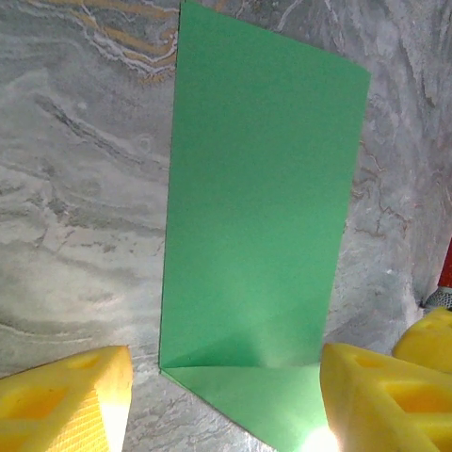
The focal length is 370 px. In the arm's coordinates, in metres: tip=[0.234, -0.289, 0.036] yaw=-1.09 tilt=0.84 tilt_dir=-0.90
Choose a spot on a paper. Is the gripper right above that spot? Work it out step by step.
Paper: at (267, 118)
Spot straight below the gripper: (166, 330)
Error right in the picture ≈ 0.042 m
Error up in the picture ≈ 0.059 m
Picture right, in the arm's axes = (cos(yaw), sin(yaw)) = (cos(-1.09), sin(-1.09)) = (0.462, -0.887)
Picture up, in the arm's axes = (-sin(yaw), cos(yaw)) = (0.887, 0.462)
Move = error right × picture right + error up × picture up = 0.042 × (0.462, -0.887) + 0.059 × (0.887, 0.462) = (0.072, -0.010) m
Target = tip + move = (0.234, -0.289) + (0.072, -0.010) = (0.306, -0.299) m
Distance to move = √(0.072² + (-0.010)²) = 0.073 m
Lined up (within 0.02 m)? 0.073 ≥ 0.02, so no
